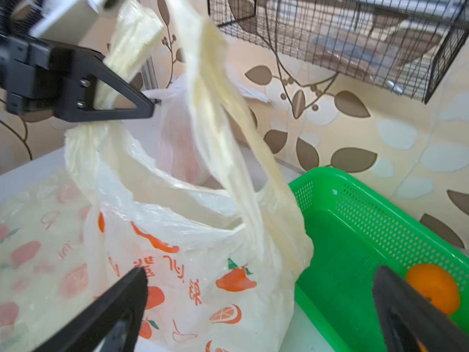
How far are the gripper fingertips from the orange near (429, 279) in cm?

40.9 centimeters

Euclidean distance, fingertips → the white bag near (221, 246) in cm?

10.6 centimeters

